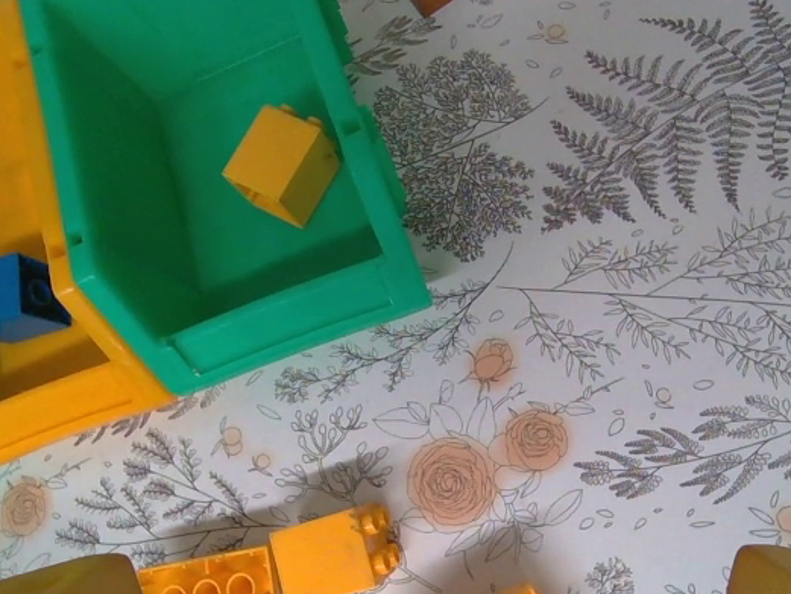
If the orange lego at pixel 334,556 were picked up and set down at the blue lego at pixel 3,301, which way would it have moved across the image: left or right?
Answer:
Left.
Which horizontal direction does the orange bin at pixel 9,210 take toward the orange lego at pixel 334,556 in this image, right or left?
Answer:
Right.
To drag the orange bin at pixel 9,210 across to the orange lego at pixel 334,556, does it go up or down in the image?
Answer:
Down.
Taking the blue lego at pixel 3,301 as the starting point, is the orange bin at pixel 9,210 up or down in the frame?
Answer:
Up.
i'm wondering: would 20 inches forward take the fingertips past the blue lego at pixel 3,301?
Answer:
Yes.
